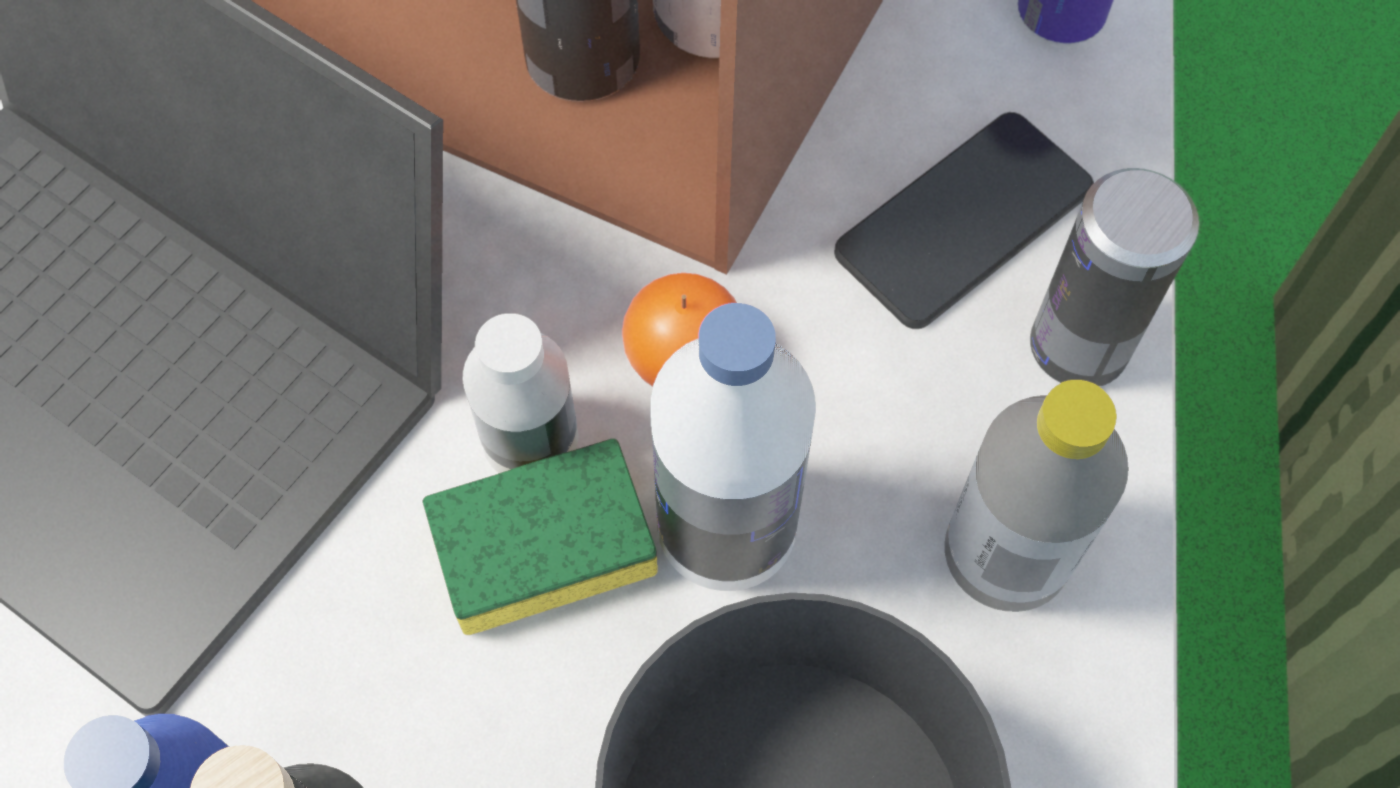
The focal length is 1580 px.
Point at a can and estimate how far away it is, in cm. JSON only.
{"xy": [1112, 275], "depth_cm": 72.5}
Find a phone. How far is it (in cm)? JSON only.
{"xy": [962, 219], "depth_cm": 86.5}
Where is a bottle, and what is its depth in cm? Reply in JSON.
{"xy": [1037, 496], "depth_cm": 66.9}
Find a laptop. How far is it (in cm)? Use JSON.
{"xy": [196, 317], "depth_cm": 83.2}
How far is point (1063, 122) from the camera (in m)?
0.903
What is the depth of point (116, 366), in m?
0.819
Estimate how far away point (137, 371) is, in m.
0.818
